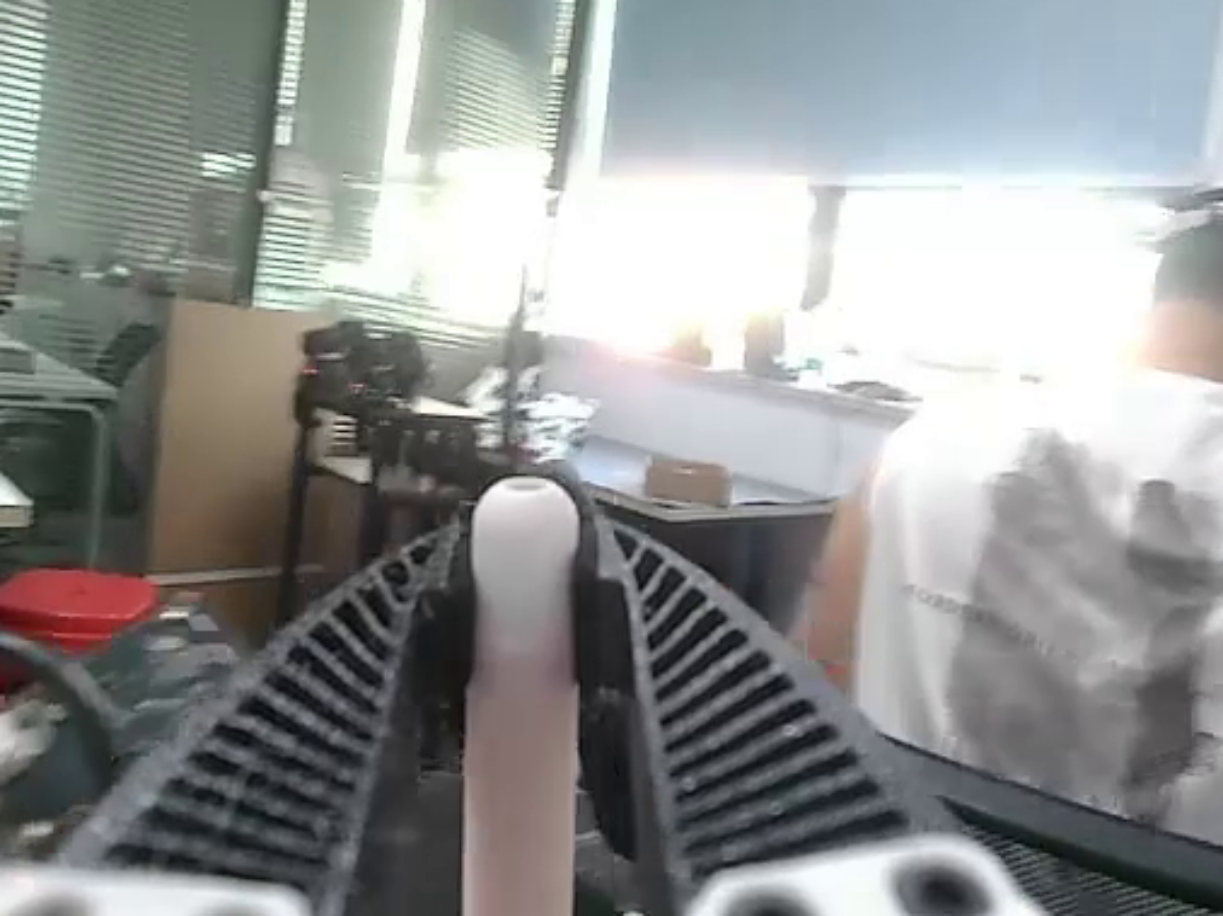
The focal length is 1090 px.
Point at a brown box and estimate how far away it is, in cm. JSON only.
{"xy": [223, 438], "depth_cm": 222.0}
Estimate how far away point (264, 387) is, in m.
2.249
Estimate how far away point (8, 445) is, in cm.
221.9
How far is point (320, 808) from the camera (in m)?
0.085
